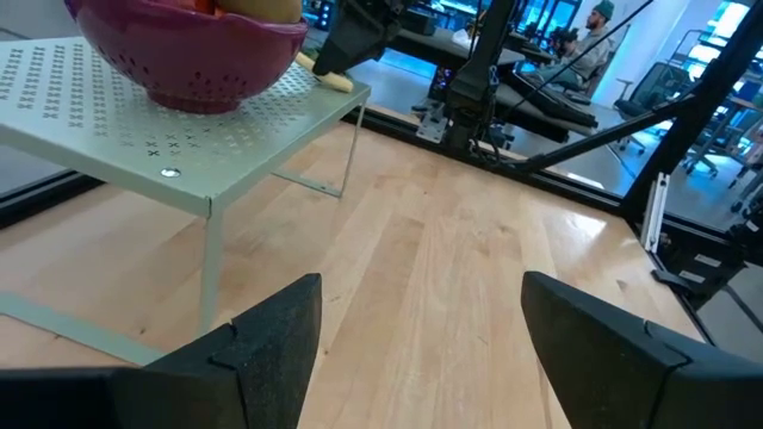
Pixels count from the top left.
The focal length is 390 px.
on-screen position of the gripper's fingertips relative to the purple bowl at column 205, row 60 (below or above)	below
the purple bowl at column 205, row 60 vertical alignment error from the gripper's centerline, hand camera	0.07 m up
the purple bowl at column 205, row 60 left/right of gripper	left
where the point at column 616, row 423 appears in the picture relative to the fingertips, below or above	below
